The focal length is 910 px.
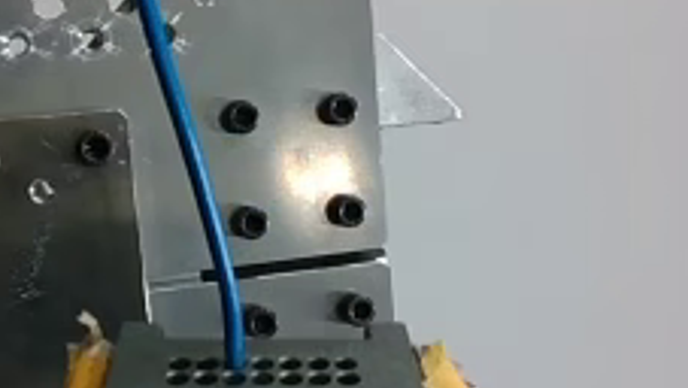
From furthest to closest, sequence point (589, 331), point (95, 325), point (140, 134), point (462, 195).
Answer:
point (589, 331), point (462, 195), point (140, 134), point (95, 325)

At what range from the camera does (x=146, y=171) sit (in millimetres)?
254

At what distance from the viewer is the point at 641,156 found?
34.8 centimetres

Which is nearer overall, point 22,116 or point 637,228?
point 22,116

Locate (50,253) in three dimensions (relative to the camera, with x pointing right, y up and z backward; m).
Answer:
(-0.080, -0.016, -0.242)

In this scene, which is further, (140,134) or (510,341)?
(510,341)

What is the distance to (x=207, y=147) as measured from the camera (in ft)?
0.852

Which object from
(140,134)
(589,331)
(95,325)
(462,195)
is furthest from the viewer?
(589,331)

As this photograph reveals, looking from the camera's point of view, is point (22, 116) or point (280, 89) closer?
point (22, 116)

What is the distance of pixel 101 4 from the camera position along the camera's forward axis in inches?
9.77

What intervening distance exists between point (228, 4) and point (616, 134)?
0.158 m

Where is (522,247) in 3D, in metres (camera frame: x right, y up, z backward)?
(0.064, -0.019, -0.336)

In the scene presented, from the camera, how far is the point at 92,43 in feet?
0.813

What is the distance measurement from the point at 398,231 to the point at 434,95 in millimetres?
51

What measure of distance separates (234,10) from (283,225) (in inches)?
2.48

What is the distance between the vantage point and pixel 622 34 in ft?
1.119

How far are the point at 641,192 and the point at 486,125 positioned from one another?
6.7 cm

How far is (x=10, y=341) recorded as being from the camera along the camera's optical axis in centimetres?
24.0

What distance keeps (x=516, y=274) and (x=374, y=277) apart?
0.080 metres

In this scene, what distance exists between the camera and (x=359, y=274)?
0.275m

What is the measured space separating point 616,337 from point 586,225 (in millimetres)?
45

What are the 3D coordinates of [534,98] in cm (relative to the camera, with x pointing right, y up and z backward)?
(6.6, 3.3, -33.2)

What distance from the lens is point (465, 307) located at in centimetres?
33.1
